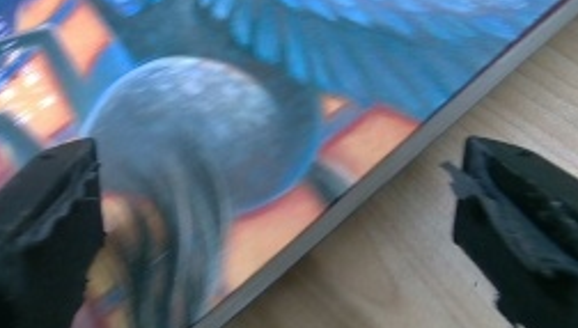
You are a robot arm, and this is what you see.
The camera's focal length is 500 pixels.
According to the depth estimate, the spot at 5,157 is 0.108 m from the camera.
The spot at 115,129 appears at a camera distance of 0.110 m.
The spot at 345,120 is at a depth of 0.104 m.
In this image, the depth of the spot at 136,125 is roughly 0.111 m.
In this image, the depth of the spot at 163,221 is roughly 0.100 m.
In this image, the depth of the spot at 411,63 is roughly 0.107 m.
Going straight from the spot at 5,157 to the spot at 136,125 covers 0.031 m.
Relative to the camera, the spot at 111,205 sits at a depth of 0.102 m.
